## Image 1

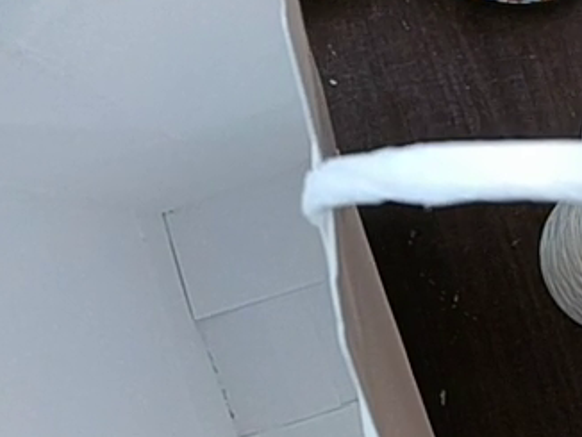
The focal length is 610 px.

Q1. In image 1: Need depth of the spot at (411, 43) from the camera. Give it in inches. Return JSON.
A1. {"answer_in": 16.3}

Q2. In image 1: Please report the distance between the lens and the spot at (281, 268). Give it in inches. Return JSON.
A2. {"answer_in": 14.0}

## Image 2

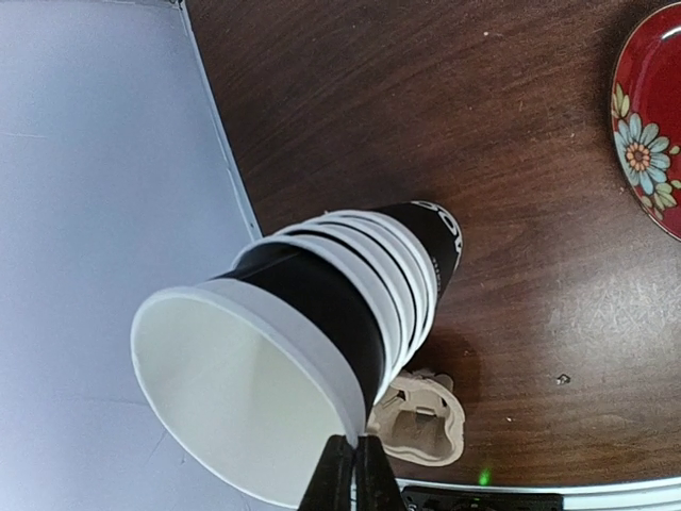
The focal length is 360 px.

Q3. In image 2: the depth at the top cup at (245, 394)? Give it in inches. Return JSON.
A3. {"answer_in": 5.7}

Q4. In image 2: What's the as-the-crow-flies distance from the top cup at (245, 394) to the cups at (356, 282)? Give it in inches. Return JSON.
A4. {"answer_in": 2.8}

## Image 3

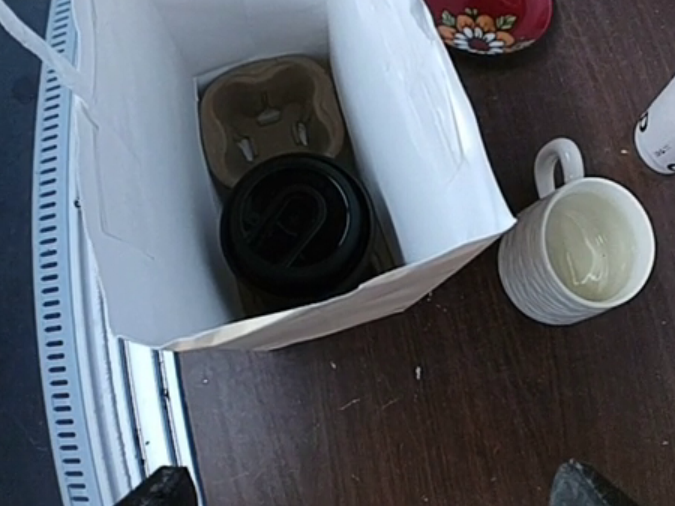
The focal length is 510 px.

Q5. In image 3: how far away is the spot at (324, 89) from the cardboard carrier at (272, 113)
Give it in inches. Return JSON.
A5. {"answer_in": 2.2}

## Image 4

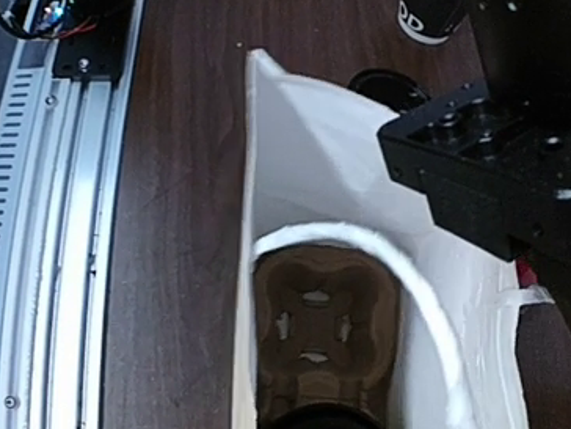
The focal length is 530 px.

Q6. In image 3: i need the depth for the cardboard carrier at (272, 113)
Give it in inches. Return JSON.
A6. {"answer_in": 16.4}

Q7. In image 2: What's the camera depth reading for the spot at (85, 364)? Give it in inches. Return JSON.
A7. {"answer_in": 10.0}

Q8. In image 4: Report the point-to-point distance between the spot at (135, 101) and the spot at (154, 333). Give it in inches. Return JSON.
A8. {"answer_in": 8.4}

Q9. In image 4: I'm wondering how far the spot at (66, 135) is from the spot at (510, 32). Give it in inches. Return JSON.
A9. {"answer_in": 16.9}

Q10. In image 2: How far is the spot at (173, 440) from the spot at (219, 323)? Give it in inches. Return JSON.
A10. {"answer_in": 10.4}

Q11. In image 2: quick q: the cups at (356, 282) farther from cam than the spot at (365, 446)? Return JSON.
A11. {"answer": true}

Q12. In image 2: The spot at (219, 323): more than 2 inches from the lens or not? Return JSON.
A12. {"answer": true}

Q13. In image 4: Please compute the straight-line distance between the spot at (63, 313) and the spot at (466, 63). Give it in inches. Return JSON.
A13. {"answer_in": 18.3}

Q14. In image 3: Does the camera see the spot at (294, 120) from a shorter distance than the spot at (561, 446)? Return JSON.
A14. {"answer": false}

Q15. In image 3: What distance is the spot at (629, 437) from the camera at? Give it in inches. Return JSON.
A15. {"answer_in": 14.2}

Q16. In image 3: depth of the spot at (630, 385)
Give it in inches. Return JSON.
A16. {"answer_in": 14.5}

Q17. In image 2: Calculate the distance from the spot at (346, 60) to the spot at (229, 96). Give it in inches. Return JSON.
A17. {"answer_in": 5.9}

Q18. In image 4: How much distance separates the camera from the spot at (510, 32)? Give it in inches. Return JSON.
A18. {"answer_in": 3.9}

